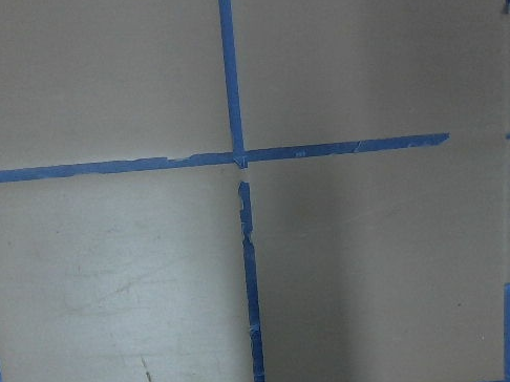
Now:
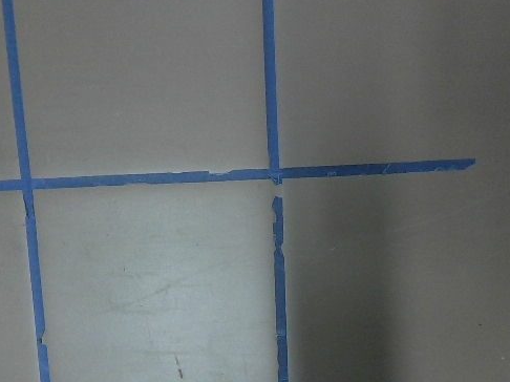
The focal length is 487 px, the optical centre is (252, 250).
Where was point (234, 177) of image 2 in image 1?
[195, 162]
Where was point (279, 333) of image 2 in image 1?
[252, 327]
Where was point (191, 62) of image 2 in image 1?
[140, 35]
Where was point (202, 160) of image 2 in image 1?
[158, 144]
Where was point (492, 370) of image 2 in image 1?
[472, 351]
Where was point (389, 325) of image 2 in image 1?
[367, 311]
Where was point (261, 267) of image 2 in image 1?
[230, 257]
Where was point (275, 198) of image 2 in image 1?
[241, 184]
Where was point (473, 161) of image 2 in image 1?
[447, 135]
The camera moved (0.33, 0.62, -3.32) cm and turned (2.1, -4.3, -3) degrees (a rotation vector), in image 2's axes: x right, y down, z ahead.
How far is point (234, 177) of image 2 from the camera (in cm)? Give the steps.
In image 1: (195, 162)
Lens distortion: small
Without the rotation = (195, 162) rotated by (-2.1, 4.3, 3) degrees = (236, 179)
Shift in x = 236 − 234 = 2 px, too small to triangulate
Depth ≈ 46.4 cm
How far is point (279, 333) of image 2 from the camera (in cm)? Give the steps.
In image 1: (252, 327)
Lens distortion: small
Without the rotation = (252, 327) rotated by (-2.1, 4.3, 3) degrees = (284, 346)
Shift in y = 346 − 333 = 13 px
Pixels from centre = 346 − 250 = 96 px
Depth = (focal length × move down − pixels from centre × move ahead) ÷ shift = (487 × 0.62 − 96 × (-3.32)) ÷ 13 = (301.94 − (-318.72)) ÷ 13 = 620.66 ÷ 13 = 47.7 cm
